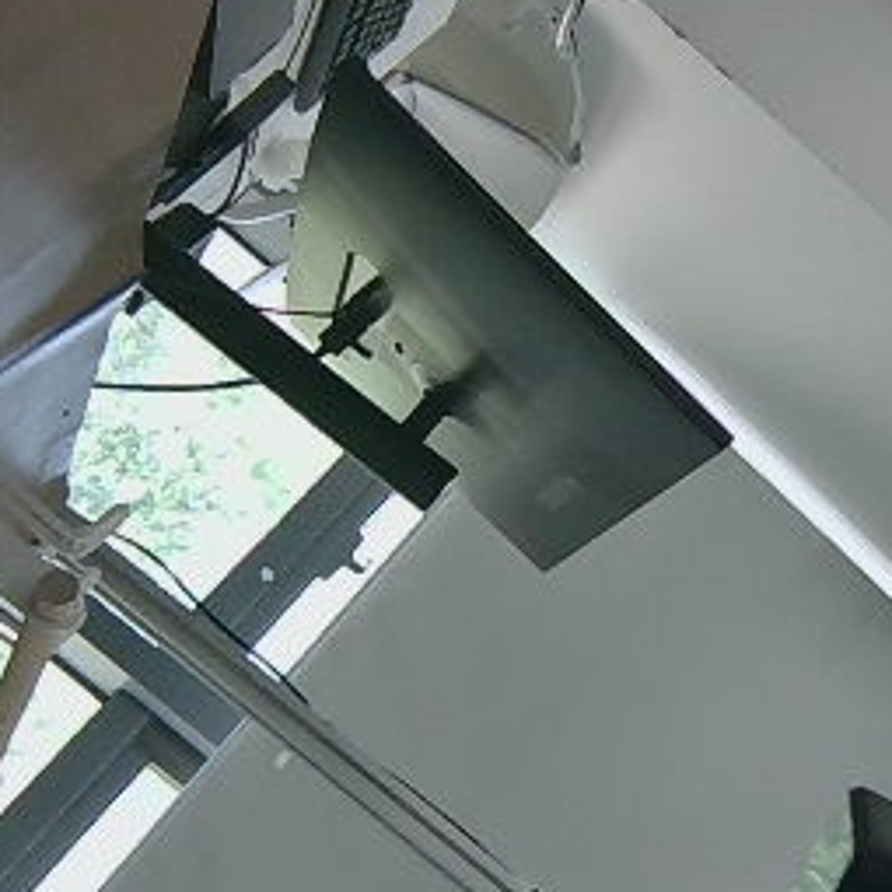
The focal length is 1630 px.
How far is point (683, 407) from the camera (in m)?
0.955
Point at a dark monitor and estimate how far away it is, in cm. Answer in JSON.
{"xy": [456, 323], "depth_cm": 106.9}
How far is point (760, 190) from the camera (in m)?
2.430
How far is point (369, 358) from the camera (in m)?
1.249
